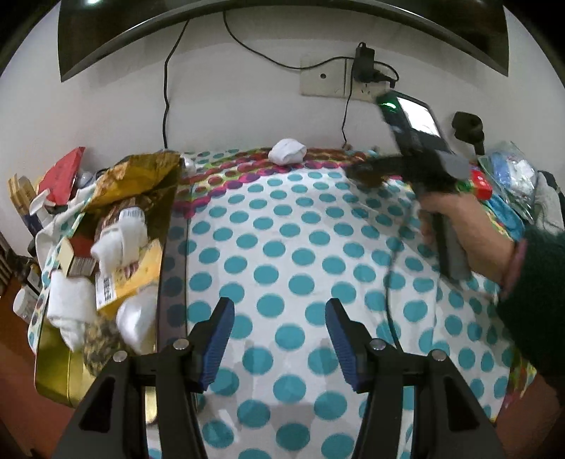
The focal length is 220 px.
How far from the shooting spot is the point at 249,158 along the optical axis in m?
0.399

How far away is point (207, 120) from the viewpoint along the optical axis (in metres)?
0.392

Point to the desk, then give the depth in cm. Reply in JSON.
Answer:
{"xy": [283, 247], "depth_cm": 23.8}

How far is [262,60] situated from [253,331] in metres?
0.438

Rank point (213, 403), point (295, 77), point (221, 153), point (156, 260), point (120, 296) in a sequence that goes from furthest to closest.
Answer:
point (221, 153) > point (295, 77) > point (156, 260) > point (120, 296) > point (213, 403)

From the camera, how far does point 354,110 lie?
364mm

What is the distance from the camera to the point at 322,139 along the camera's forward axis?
1.381 feet

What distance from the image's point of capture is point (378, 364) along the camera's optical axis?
63 mm

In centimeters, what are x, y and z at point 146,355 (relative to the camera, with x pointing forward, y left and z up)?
(6.9, 5.5, -4.6)

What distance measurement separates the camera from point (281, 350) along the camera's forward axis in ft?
0.529

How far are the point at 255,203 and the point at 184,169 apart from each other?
0.440ft

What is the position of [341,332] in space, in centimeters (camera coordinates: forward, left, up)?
(8.8, -2.8, -3.9)

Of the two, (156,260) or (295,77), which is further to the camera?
(295,77)

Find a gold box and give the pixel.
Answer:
(60, 367)

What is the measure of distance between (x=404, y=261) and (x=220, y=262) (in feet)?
0.674

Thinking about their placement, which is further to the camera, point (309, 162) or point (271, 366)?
point (309, 162)

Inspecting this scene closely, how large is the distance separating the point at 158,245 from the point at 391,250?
25.5 centimetres

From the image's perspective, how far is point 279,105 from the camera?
0.370 meters

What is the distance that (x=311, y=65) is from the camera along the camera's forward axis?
30.1cm

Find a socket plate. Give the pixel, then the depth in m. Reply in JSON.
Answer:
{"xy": [323, 79], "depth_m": 0.321}
